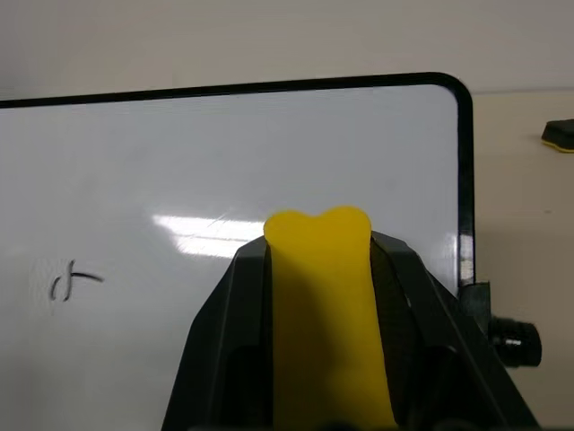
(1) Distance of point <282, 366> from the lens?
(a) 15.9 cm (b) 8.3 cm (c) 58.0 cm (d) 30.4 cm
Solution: (b)
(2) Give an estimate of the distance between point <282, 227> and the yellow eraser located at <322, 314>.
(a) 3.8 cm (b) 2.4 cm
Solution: (b)
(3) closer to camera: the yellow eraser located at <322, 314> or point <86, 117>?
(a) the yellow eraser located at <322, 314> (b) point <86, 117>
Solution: (a)
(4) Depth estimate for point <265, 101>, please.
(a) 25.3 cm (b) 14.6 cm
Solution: (b)
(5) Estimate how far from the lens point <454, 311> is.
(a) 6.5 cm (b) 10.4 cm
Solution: (a)
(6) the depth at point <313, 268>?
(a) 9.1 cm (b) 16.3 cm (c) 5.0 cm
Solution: (a)
